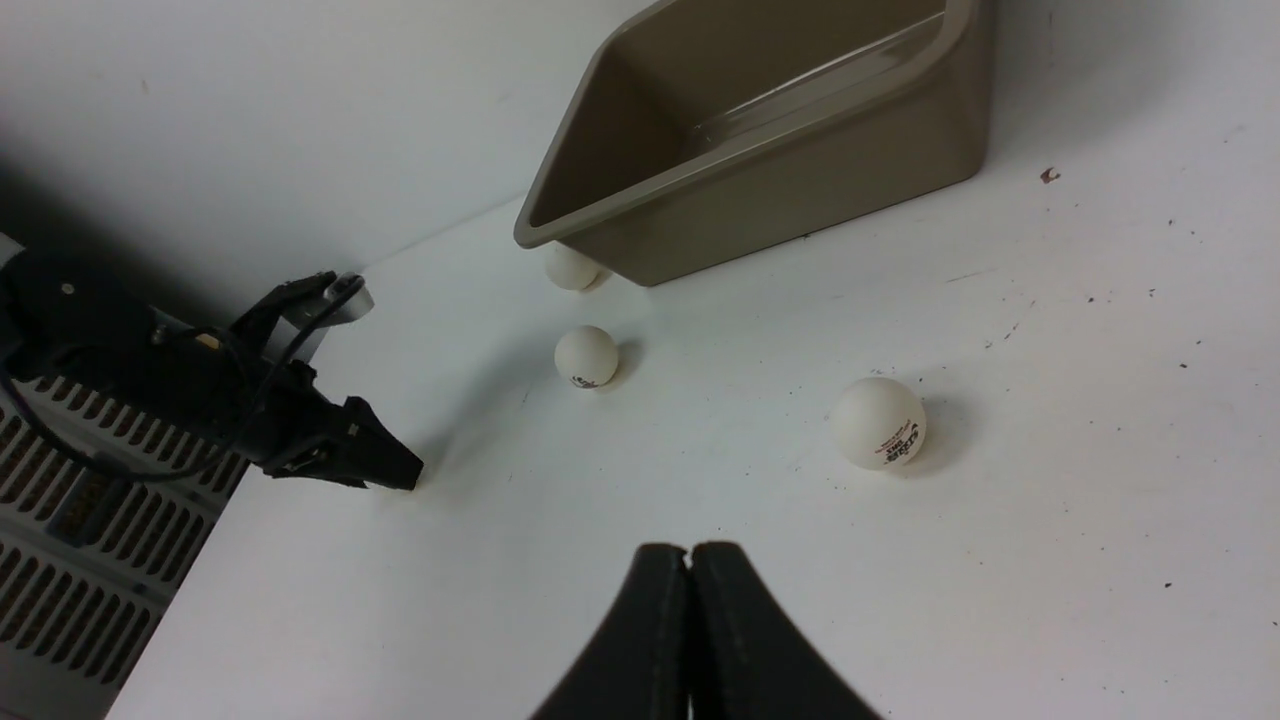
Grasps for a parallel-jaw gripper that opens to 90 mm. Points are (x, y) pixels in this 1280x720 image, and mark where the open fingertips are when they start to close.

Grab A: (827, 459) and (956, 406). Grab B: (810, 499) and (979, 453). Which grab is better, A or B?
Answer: A

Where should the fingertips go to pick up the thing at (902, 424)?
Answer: [[873, 502], [906, 378]]

